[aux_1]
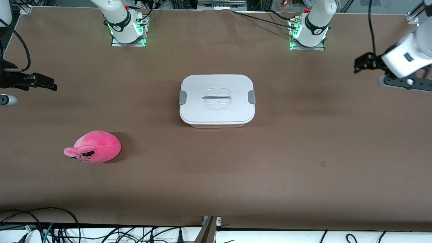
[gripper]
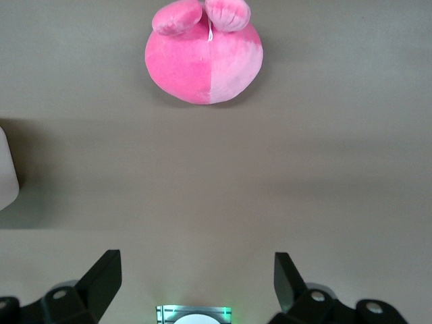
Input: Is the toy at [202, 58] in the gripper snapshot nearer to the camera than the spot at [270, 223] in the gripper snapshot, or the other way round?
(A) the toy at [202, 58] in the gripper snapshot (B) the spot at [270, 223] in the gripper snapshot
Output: (A)
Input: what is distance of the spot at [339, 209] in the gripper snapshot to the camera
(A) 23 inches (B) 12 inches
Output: (A)
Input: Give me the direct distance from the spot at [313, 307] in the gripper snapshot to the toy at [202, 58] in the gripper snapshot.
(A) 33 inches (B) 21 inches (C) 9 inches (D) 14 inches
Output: (D)
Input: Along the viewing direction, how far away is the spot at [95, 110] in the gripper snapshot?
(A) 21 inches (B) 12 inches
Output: (A)
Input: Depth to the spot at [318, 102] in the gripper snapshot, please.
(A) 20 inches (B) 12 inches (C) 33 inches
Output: (A)
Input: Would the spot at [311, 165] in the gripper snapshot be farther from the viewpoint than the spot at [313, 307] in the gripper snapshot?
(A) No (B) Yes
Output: (B)
